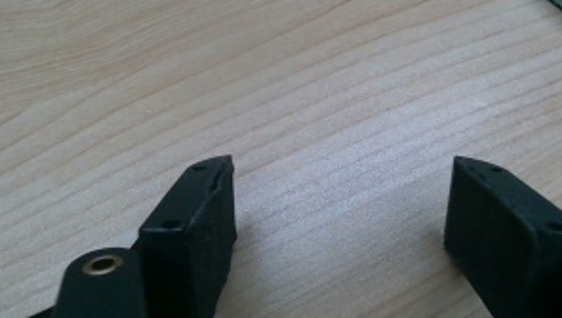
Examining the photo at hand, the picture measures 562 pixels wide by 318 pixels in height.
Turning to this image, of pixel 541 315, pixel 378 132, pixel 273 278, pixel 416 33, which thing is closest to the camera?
pixel 541 315

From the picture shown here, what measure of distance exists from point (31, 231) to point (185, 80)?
6.3 cm

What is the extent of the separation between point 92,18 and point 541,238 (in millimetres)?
160

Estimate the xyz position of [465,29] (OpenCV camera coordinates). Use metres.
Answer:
(0.066, -0.046, 0.144)

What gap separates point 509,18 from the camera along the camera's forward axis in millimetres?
146

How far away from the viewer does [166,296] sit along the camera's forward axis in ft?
0.22

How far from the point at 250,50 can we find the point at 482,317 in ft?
0.35

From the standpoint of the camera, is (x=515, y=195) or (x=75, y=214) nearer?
(x=515, y=195)

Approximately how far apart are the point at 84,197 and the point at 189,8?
8.1cm

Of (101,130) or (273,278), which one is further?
(101,130)

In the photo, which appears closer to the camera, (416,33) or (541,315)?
(541,315)

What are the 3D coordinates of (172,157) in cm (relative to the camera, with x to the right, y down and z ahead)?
(-3.2, -0.1, 12.2)

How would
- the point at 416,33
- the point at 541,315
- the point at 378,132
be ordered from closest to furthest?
the point at 541,315 → the point at 378,132 → the point at 416,33

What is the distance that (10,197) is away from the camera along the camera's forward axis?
0.12 meters

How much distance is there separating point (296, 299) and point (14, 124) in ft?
0.34

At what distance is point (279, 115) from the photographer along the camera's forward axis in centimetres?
12.8

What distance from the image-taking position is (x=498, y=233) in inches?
2.76

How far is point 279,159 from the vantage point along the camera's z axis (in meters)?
0.12

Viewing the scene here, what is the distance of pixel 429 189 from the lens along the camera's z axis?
0.366 feet

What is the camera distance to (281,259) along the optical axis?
104mm

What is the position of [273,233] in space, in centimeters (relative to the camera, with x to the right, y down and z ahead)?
(-0.2, 1.9, 10.8)

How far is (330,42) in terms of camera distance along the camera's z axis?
0.471 feet
